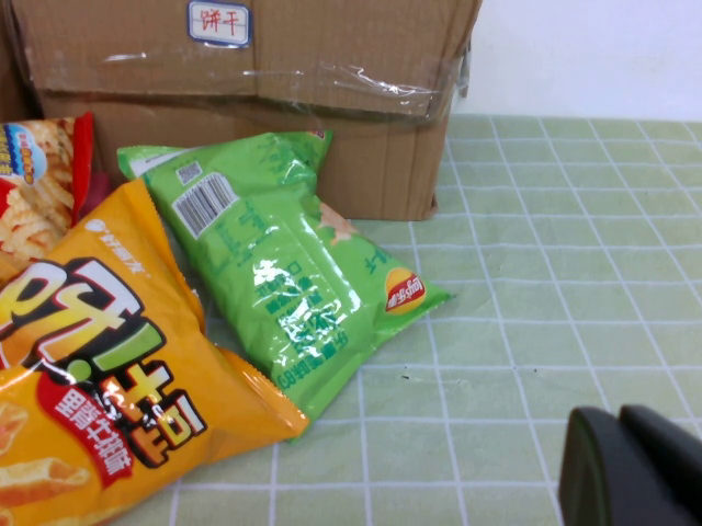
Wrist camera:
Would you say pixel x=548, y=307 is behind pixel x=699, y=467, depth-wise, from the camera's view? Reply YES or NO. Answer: YES
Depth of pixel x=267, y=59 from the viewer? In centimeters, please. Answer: 45.1 centimeters
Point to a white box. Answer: I don't see the white box anywhere in the frame.
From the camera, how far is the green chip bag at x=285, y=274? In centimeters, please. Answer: 39.6 centimeters
